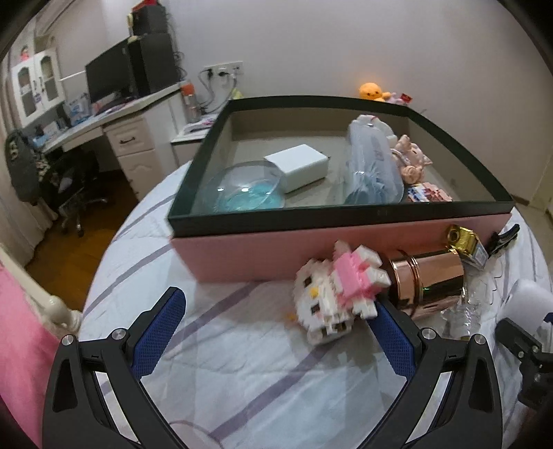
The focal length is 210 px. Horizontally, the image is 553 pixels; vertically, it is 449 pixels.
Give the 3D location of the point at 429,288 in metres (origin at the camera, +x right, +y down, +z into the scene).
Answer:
(0.080, 0.031, 0.082)

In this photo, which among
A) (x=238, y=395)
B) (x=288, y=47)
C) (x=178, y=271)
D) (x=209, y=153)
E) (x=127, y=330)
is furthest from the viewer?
(x=288, y=47)

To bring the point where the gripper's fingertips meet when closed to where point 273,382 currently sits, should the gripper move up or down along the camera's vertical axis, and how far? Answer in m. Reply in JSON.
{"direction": "down", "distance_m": 0.046}

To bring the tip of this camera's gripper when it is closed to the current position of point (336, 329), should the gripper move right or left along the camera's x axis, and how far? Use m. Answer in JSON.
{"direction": "right", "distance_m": 0.032}

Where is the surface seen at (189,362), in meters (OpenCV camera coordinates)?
(-0.046, 0.076, 0.096)

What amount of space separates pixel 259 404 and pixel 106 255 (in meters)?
0.178

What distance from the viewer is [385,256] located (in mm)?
104

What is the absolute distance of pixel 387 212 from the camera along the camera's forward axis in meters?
0.096

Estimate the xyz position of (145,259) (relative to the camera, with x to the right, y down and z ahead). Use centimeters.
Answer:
(-9.9, 2.5, 14.7)

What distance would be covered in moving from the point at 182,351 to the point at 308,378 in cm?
7.2

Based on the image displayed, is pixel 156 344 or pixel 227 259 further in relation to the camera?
pixel 227 259

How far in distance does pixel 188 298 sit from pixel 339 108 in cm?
29.5

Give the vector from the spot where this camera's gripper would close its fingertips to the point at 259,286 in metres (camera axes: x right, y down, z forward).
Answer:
(-0.008, 0.002, 0.001)

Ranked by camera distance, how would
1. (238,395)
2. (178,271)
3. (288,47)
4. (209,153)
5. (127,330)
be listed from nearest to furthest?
(127,330) < (238,395) < (178,271) < (209,153) < (288,47)

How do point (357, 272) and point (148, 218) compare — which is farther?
point (148, 218)

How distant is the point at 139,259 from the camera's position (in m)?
0.147

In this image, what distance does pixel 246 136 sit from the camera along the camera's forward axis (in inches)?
10.90

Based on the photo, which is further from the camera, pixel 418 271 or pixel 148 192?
pixel 148 192

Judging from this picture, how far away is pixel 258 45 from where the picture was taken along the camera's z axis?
35.22 inches

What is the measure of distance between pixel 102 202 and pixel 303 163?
1.833m

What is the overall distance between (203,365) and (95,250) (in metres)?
1.523

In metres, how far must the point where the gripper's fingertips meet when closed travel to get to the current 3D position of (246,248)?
0.034

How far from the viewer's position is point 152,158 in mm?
936

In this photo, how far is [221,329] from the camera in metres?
0.111

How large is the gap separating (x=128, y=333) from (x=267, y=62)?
135.9 centimetres

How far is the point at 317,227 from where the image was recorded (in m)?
0.102

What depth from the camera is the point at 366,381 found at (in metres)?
0.083
